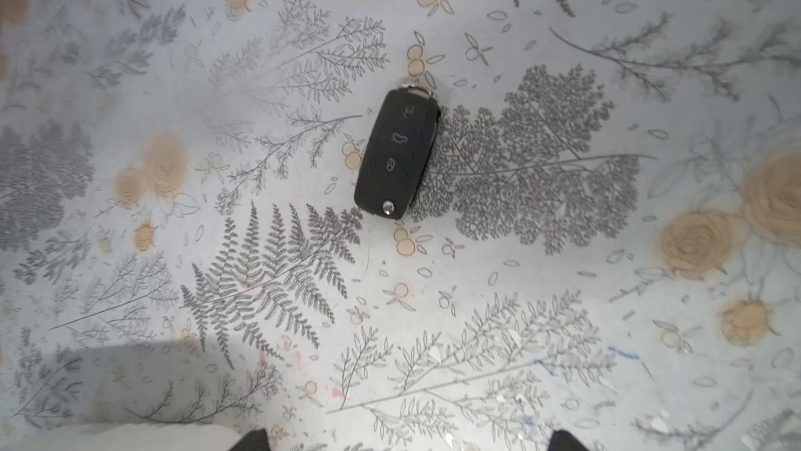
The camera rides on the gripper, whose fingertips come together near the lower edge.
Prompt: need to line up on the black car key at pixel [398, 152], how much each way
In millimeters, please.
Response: 6 left, then 63 up

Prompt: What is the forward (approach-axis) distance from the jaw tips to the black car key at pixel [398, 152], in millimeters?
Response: 115

